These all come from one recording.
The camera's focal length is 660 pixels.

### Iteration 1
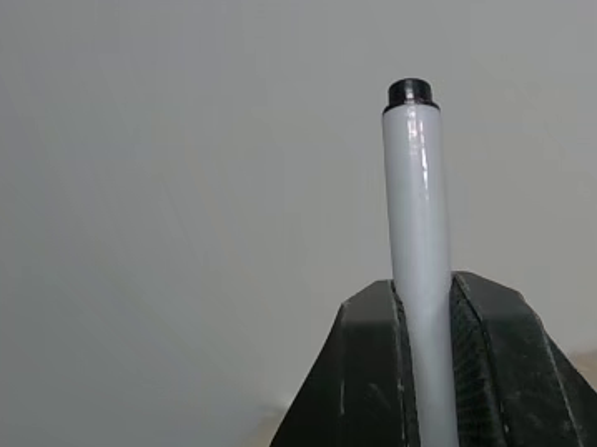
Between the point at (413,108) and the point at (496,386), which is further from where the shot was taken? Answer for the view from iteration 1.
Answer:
point at (413,108)

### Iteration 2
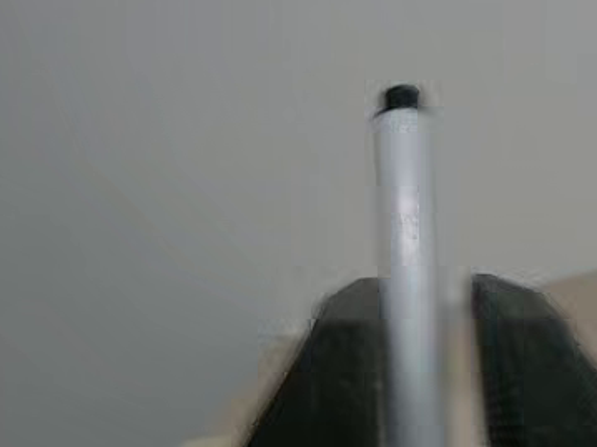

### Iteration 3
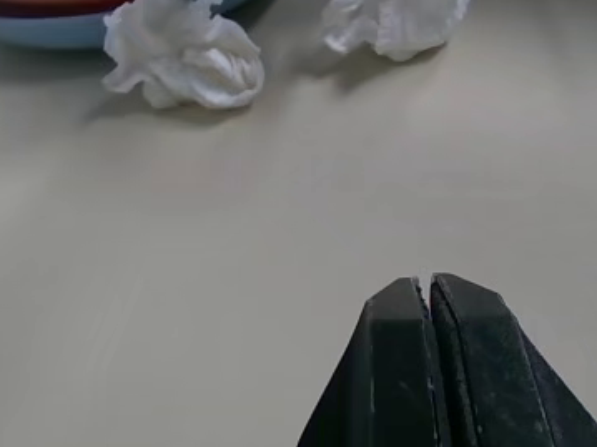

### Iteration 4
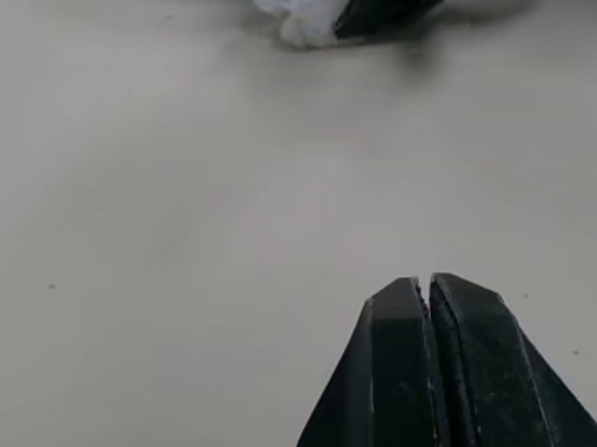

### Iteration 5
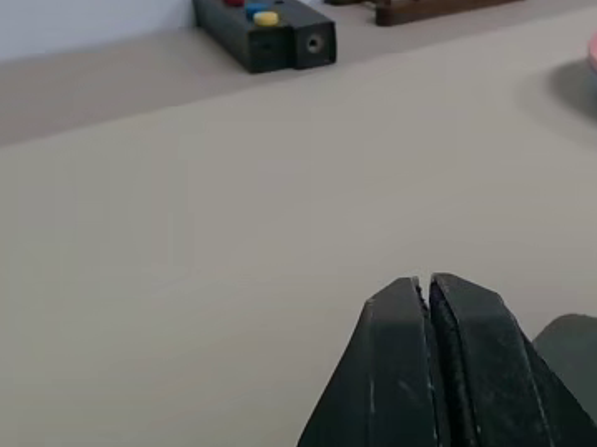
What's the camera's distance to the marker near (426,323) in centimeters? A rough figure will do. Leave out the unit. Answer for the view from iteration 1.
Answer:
9
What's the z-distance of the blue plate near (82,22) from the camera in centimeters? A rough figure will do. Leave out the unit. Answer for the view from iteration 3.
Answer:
26
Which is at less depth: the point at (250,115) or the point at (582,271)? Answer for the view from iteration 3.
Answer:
point at (582,271)
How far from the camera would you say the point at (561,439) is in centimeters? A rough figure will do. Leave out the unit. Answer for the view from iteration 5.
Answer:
6
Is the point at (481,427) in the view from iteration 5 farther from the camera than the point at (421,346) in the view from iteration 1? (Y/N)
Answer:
N.
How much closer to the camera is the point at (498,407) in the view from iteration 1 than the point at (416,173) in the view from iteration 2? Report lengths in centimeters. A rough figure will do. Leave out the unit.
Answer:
3
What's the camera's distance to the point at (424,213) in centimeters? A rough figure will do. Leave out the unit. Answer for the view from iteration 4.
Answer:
21
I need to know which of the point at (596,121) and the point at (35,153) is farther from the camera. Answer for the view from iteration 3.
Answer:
point at (35,153)
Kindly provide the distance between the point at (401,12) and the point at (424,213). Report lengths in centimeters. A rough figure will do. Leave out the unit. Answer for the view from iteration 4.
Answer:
10
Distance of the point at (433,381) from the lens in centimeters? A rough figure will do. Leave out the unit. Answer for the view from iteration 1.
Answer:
9
